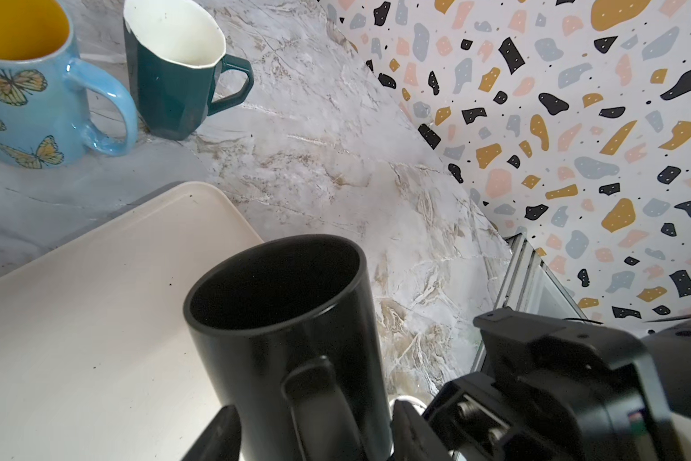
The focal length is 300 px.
**Question:** The beige tray at (x=51, y=390) would end up on which side, left or right, if the picture were turned through 360°? Answer in JSON.
**Answer:** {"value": "left"}

**Question:** Is it true that the part of the beige tray at (x=51, y=390) is anywhere but the left half of the image? Answer in JSON.
**Answer:** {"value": "no"}

